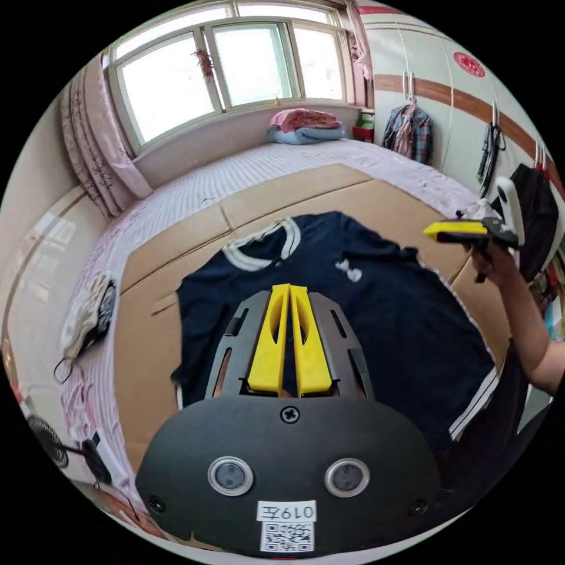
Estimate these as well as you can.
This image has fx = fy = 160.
Q1. Find the depth of point (185, 246).
(A) 57 centimeters
(B) 39 centimeters
(C) 27 centimeters
A1. (A) 57 centimeters

Q2. Let me check the distance from point (403, 348) to point (212, 280).
(A) 49 centimeters
(B) 31 centimeters
A2. (A) 49 centimeters

Q3. How far does the camera sit from point (332, 238)?
(A) 73 centimeters
(B) 46 centimeters
(C) 114 centimeters
(D) 29 centimeters
A3. (B) 46 centimeters

Q4. Find the real distance, not the image one, between point (332, 238) and point (197, 280).
(A) 41 centimeters
(B) 88 centimeters
A4. (A) 41 centimeters

Q5. distance point (185, 246) and point (166, 259)
(A) 9 centimeters
(B) 13 centimeters
A5. (A) 9 centimeters

Q6. Tell me the distance from the viewpoint to point (403, 348).
(A) 17 centimeters
(B) 27 centimeters
A6. (B) 27 centimeters

Q7. Is point (200, 287) located more distant from the camera compared to point (166, 259)?
(A) Yes
(B) No
A7. (B) No

Q8. What's the distance from my viewpoint to point (197, 280)?
(A) 95 centimeters
(B) 45 centimeters
A8. (B) 45 centimeters

